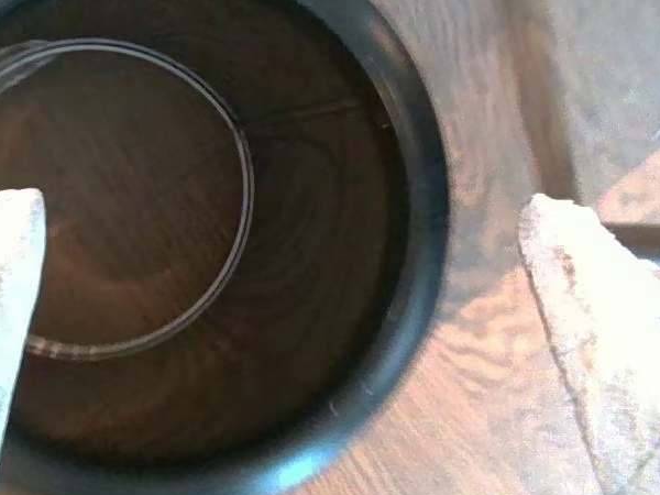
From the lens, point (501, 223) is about 696 mm away.
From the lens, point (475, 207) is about 684 mm away.
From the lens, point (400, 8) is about 642 mm away.
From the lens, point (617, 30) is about 747 mm away.
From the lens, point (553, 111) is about 717 mm away.
